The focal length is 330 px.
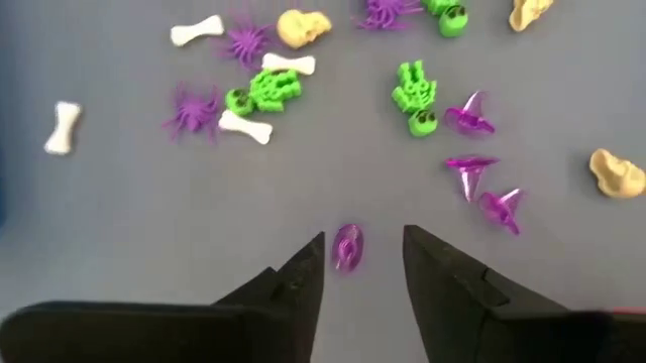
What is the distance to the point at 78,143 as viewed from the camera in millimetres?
157

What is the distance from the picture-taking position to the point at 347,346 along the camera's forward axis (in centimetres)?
15.1

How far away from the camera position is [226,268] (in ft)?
0.502

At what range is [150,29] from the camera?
0.161m

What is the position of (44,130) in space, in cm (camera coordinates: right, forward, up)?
(-13.7, 15.7, 2.6)

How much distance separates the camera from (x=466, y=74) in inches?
6.31

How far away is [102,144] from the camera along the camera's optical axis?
0.514ft

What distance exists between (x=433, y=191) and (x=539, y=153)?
55mm

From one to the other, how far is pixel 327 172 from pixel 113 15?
133mm

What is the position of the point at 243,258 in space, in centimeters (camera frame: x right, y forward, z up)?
(-3.9, 15.3, -3.5)

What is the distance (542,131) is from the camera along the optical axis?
158mm

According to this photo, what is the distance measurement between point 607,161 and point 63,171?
10.04 inches

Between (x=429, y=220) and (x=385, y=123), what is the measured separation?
51 millimetres

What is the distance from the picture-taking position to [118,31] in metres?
0.161

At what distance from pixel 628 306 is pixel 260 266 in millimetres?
174

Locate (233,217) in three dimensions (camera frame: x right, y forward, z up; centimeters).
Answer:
(-4.4, 15.5, -1.5)

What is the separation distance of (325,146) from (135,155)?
92 millimetres

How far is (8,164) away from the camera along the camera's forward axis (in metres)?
0.156
